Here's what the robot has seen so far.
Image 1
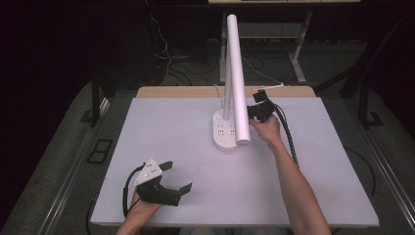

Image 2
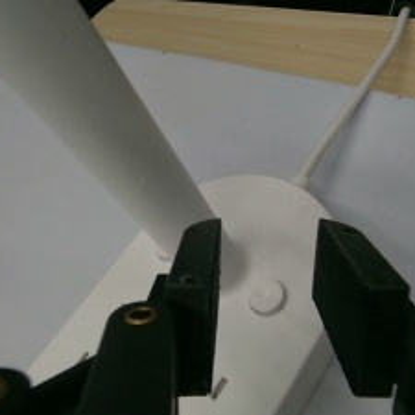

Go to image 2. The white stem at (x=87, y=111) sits 8.6cm from the camera.
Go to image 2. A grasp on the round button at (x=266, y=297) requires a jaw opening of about 1.3cm.
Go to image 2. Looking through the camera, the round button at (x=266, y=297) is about 14.8cm away.
